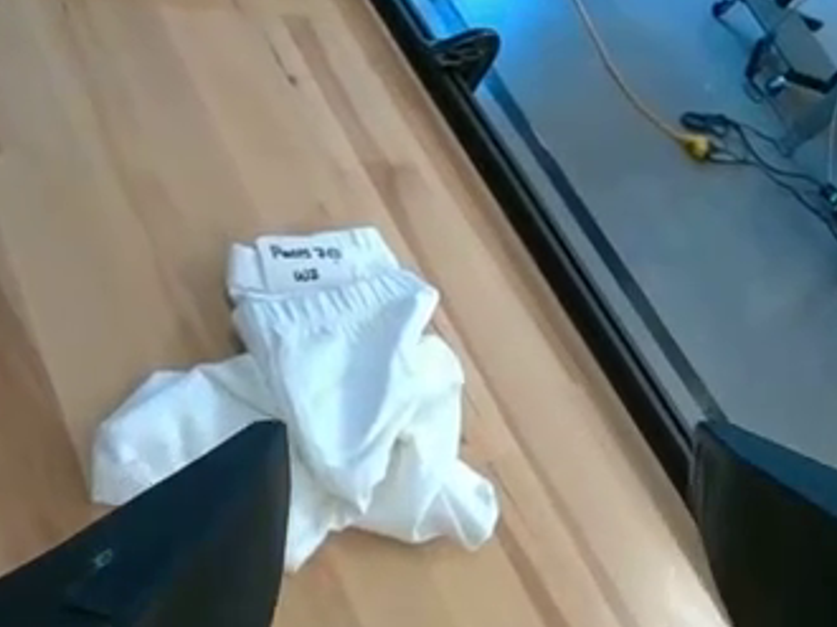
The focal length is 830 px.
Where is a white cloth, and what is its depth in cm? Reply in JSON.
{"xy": [346, 371], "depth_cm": 39.6}
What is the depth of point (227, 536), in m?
0.080
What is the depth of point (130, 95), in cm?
47.4
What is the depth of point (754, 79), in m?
3.359
